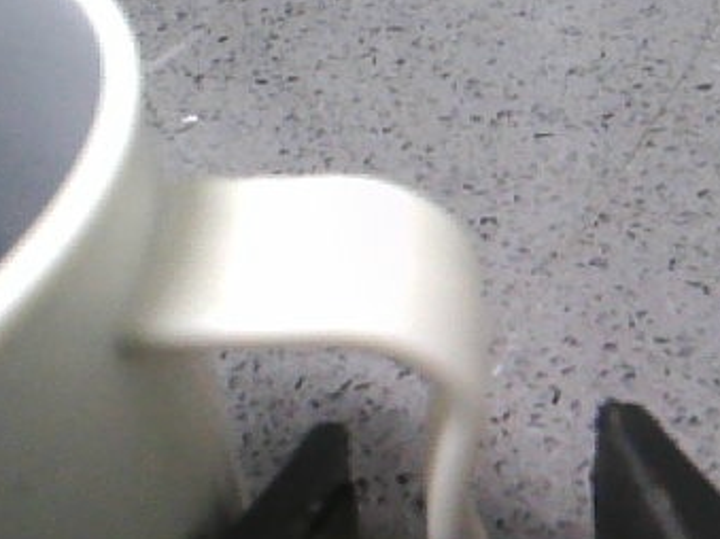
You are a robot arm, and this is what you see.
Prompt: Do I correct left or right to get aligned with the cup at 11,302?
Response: left

